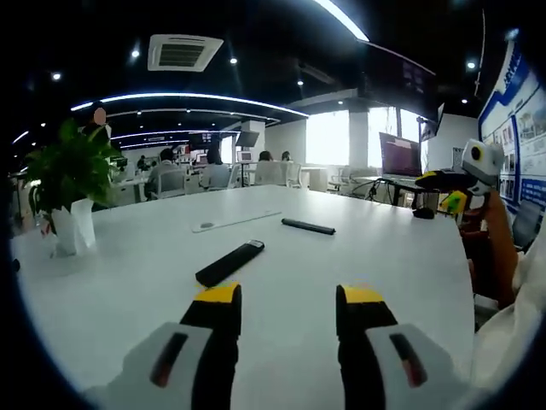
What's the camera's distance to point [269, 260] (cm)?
31.0 cm.
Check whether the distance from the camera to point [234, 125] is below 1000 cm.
Yes.
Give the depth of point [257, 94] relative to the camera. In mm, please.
3943 mm.
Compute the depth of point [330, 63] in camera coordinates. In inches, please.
99.4 in.
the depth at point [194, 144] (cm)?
304.7 cm.
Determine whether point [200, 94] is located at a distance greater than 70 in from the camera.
Yes.
